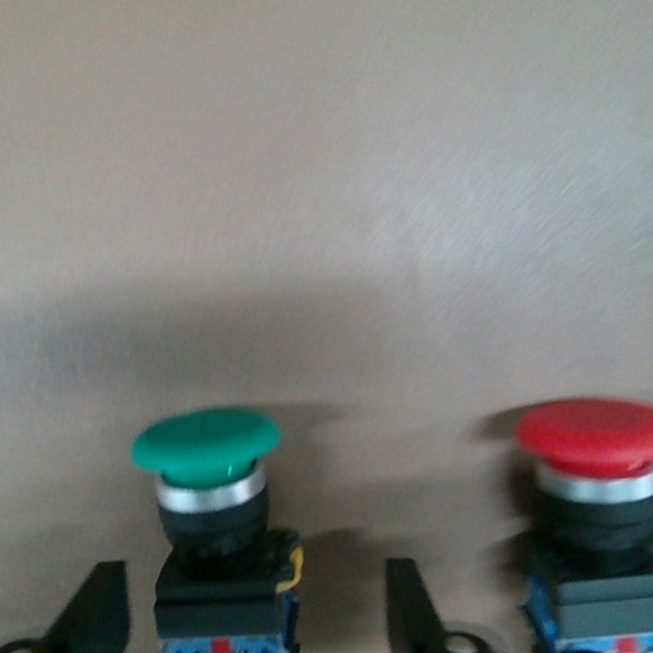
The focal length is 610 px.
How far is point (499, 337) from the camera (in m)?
0.165
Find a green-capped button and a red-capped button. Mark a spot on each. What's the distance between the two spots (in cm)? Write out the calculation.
Green-capped button: at (206, 448), depth ≈ 14.9 cm
Red-capped button: at (594, 438), depth ≈ 14.1 cm
Offset across the image ≈ 9.2 cm
Depth offset = 14.9 - 14.1 = 0.8 cm
Straight-line distance = √(offset across the image² + depth offset²) = √(9.2² + 0.8²) = 9.2 cm
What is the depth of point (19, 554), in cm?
18.5
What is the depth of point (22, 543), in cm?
18.5
